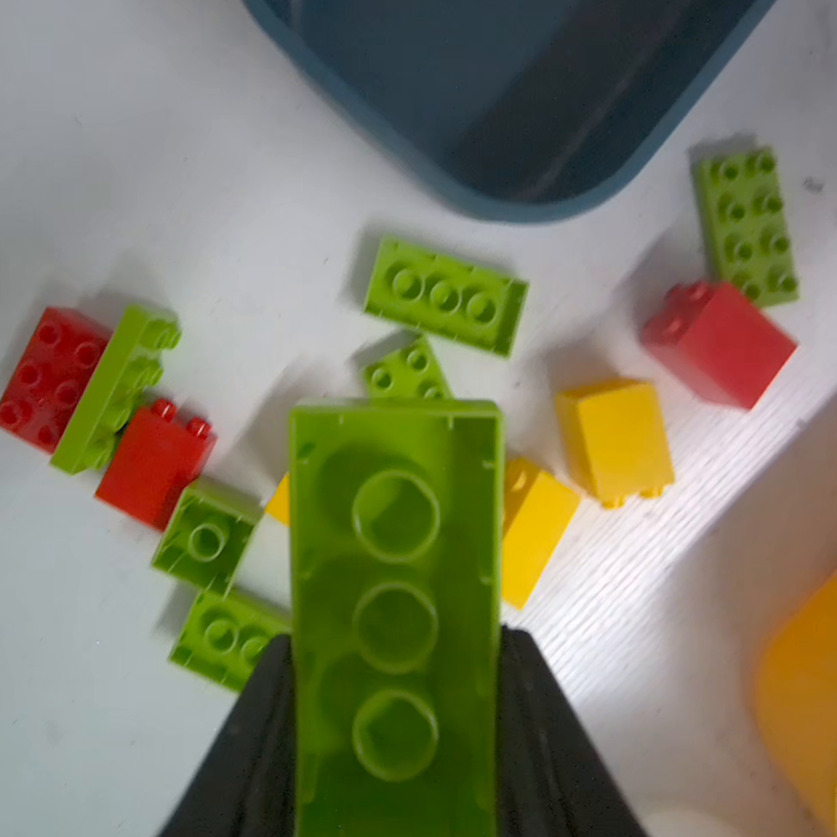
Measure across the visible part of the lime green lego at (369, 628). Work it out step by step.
Real size ≈ 3.2 cm
Opposite edges: (291, 628), (500, 629)
Size in pixels = sqrt((500 - 291)^2 + (629 - 628)^2) = 209 px
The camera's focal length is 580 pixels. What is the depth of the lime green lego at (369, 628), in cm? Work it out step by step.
Depth = focal length * real size / size in pixels = 580 * 3.2 / 209 = 8.9 cm
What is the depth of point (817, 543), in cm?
25.9
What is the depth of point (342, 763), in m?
0.092
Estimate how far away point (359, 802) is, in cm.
9.2
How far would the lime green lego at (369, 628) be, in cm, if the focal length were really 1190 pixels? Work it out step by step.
Depth = focal length * real size / size in pixels = 1190 * 3.2 / 209 = 18.2 cm
